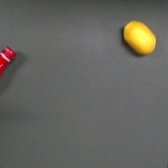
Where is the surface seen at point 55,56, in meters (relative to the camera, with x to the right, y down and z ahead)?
(-0.064, -0.061, 0.647)

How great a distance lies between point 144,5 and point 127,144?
0.326 meters

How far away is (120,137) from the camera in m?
0.654

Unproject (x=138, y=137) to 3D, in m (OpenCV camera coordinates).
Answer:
(0.126, 0.123, 0.657)

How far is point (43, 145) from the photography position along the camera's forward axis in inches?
25.32

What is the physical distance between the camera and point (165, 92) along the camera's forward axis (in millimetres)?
662

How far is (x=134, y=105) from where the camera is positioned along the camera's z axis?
0.657 meters

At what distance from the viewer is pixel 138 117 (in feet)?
2.158

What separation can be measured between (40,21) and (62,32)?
56mm

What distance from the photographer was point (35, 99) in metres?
0.643

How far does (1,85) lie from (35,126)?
0.380ft

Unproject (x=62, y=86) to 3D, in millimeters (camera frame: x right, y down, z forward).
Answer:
(-48, 5, 647)

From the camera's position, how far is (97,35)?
2.144 ft

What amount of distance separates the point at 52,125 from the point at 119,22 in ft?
0.914

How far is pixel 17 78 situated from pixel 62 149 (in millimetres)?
187

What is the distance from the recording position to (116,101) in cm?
65.5

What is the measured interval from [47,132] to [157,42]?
0.328m

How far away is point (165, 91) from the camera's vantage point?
66.2 cm
